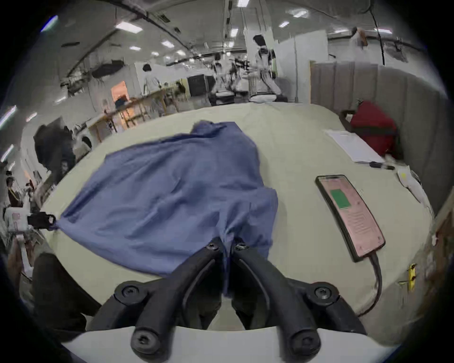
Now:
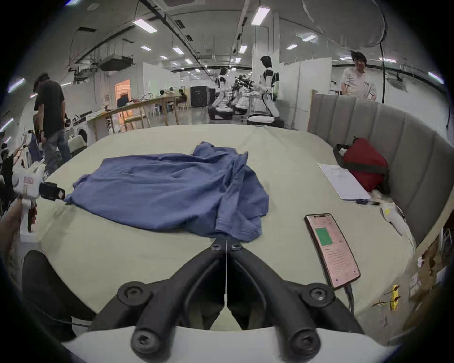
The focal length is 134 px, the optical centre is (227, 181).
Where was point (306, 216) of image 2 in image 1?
[318, 178]
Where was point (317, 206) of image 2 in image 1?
[328, 168]
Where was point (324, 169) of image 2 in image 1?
[332, 135]
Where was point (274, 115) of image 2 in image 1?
[276, 92]
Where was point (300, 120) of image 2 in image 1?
[302, 94]
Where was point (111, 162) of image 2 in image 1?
[113, 157]
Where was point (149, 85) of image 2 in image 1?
[145, 83]
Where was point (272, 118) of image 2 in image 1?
[274, 95]
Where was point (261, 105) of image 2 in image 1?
[262, 85]
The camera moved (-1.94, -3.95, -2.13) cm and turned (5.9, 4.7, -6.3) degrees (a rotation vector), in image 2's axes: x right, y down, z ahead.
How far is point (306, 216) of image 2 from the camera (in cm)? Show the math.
In image 1: (318, 178)
Lens distortion: too large to triangulate
Depth ≈ 24.5 cm
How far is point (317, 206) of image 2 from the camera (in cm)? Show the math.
In image 1: (328, 168)
Lens distortion: too large to triangulate
Depth ≈ 27.8 cm
